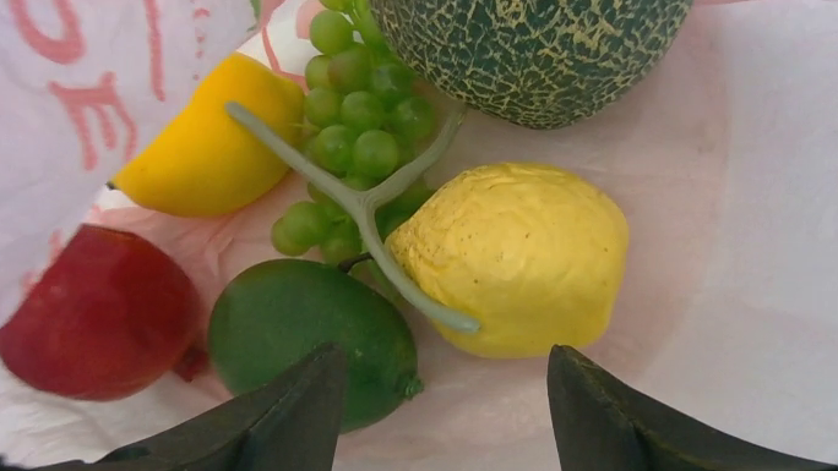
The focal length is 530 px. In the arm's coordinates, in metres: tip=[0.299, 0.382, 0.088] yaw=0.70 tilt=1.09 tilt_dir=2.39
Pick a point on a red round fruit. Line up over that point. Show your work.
Red round fruit: at (92, 316)
Spot straight below the gripper: (488, 370)
Gap right in the image ≈ -0.138 m
Gap up in the image ≈ 0.018 m
Image right, in the arm's axes = (cos(yaw), sin(yaw)) = (cos(0.70), sin(0.70)) = (0.765, 0.644)
Image up, in the arm's axes = (-sin(yaw), cos(yaw)) = (-0.644, 0.765)
Move = gap right × image right + gap up × image up = -0.138 × (0.765, 0.644) + 0.018 × (-0.644, 0.765) = (-0.117, -0.075) m
New position = tip + move = (0.299, 0.382) + (-0.117, -0.075) = (0.182, 0.307) m
Length of the move = √((-0.117)² + (-0.075)²) = 0.139 m
Lined up to begin with (within 0.02 m)? 0.139 ≥ 0.02, so no
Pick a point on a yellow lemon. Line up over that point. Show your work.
Yellow lemon: at (517, 255)
Spot straight below the gripper: (488, 370)
Gap right in the image ≈ 0.021 m
Gap up in the image ≈ 0.031 m
Image right, in the arm's axes = (cos(yaw), sin(yaw)) = (cos(0.70), sin(0.70)) = (0.765, 0.644)
Image up, in the arm's axes = (-sin(yaw), cos(yaw)) = (-0.644, 0.765)
Move = gap right × image right + gap up × image up = 0.021 × (0.765, 0.644) + 0.031 × (-0.644, 0.765) = (-0.004, 0.037) m
New position = tip + move = (0.299, 0.382) + (-0.004, 0.037) = (0.295, 0.419) m
Length of the move = √((-0.004)² + 0.037²) = 0.037 m
Lined up to begin with (within 0.02 m)? 0.037 ≥ 0.02, so no
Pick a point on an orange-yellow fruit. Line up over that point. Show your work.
Orange-yellow fruit: at (203, 144)
Spot straight below the gripper: (488, 370)
Gap right in the image ≈ -0.102 m
Gap up in the image ≈ 0.086 m
Image right, in the arm's axes = (cos(yaw), sin(yaw)) = (cos(0.70), sin(0.70)) = (0.765, 0.644)
Image up, in the arm's axes = (-sin(yaw), cos(yaw)) = (-0.644, 0.765)
Move = gap right × image right + gap up × image up = -0.102 × (0.765, 0.644) + 0.086 × (-0.644, 0.765) = (-0.133, 0.000) m
New position = tip + move = (0.299, 0.382) + (-0.133, 0.000) = (0.166, 0.382) m
Length of the move = √((-0.133)² + 0.000²) = 0.133 m
Lined up to begin with (within 0.02 m)? 0.133 ≥ 0.02, so no
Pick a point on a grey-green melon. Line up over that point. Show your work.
Grey-green melon: at (529, 53)
Spot straight below the gripper: (488, 370)
Gap right in the image ≈ 0.027 m
Gap up in the image ≈ 0.085 m
Image right, in the arm's axes = (cos(yaw), sin(yaw)) = (cos(0.70), sin(0.70)) = (0.765, 0.644)
Image up, in the arm's axes = (-sin(yaw), cos(yaw)) = (-0.644, 0.765)
Move = gap right × image right + gap up × image up = 0.027 × (0.765, 0.644) + 0.085 × (-0.644, 0.765) = (-0.034, 0.082) m
New position = tip + move = (0.299, 0.382) + (-0.034, 0.082) = (0.265, 0.464) m
Length of the move = √((-0.034)² + 0.082²) = 0.089 m
Lined up to begin with (within 0.02 m)? 0.089 ≥ 0.02, so no
